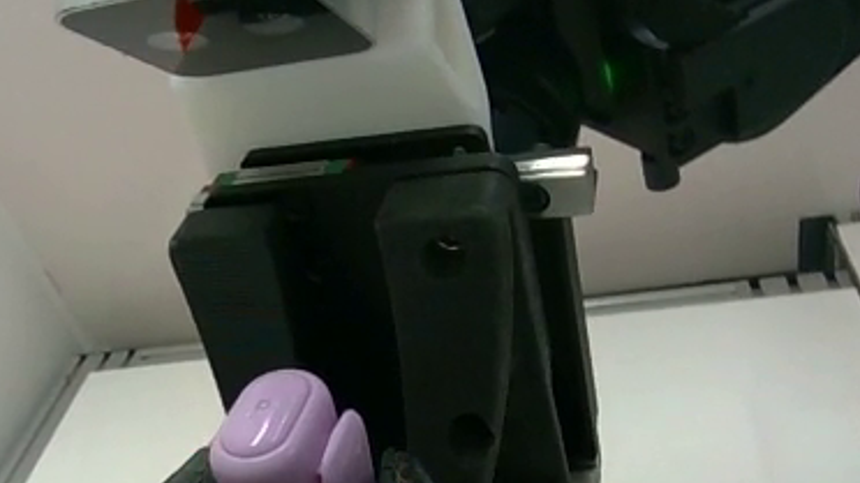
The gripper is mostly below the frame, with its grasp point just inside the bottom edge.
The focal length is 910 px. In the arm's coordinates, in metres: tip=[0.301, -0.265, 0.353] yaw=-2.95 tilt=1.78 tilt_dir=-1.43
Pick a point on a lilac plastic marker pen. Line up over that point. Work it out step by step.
Lilac plastic marker pen: pixel (290, 463)
Where the gripper would land: (304, 470)
Gap right in the picture ~ 0.003 m
Gap up in the picture ~ -0.017 m
Picture right, in the arm's axes = (cos(yaw), sin(yaw)) = (cos(-2.95), sin(-2.95)) = (-0.982, -0.190)
Picture up, in the arm's axes = (-sin(yaw), cos(yaw)) = (0.190, -0.982)
Move = gap right * picture right + gap up * picture up = 0.003 * (-0.982, -0.190) + (-0.017) * (0.190, -0.982) = (-0.006, 0.016) m
New position = tip + move = (0.301, -0.265) + (-0.006, 0.016) = (0.295, -0.249) m
Length of the move = sqrt((-0.006)**2 + 0.016**2) = 0.017 m
Lined up already (within 0.02 m)? 0.017 < 0.02, so yes
